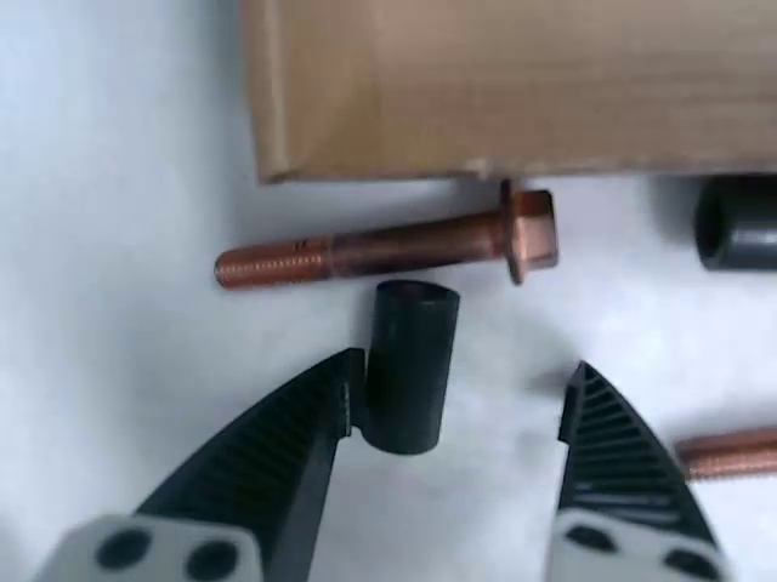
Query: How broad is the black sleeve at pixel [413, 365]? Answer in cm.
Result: 1.9 cm
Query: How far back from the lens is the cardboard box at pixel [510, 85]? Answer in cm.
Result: 11.0 cm
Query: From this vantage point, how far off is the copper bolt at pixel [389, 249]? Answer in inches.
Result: 4.5 in
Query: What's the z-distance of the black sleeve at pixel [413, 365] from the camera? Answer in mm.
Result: 120 mm
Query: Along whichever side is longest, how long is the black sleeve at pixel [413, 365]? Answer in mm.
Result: 40 mm
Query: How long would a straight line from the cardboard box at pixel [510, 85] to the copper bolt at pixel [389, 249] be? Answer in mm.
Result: 41 mm
